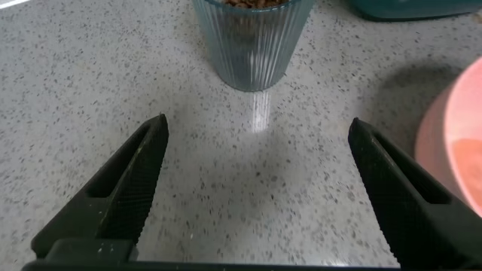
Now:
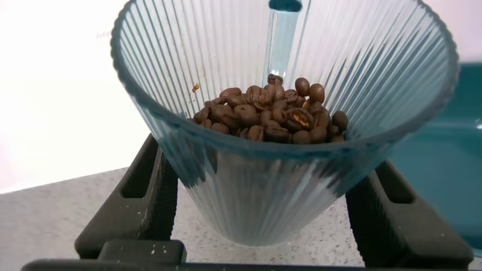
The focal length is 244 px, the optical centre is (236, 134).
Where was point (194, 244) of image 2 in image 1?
[126, 83]
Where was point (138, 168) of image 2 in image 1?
on the gripper
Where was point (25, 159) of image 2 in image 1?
out of view
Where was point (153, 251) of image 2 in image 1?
on the gripper
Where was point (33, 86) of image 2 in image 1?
out of view
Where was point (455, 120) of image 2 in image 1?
out of view
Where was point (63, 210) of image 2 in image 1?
out of view
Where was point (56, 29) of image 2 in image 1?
out of view
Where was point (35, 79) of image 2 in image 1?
out of view
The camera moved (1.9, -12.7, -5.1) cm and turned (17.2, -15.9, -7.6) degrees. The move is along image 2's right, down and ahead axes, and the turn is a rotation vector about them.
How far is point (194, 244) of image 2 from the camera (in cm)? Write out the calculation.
Same point in image 1: (126, 83)
Lens distortion: small
With the camera's turn undone = (126, 83) rotated by (-17.2, 15.9, 7.6) degrees = (204, 150)
Parallax in y = 150 − 244 = -94 px
Pixels from centre = 150 − 134 = 16 px
Depth = (focal length × move down − pixels from centre × move ahead) / parallax = (244 × (-12.7) − 16 × (-5.1)) / (-94) = (-3098.8 − (-81.6)) / (-94) = -3017.2 / (-94) = 32.1 cm
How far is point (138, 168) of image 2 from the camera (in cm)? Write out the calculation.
Same point in image 1: it moves with the camera, so can't triangulate
Estimated depth ≈ 8.8 cm
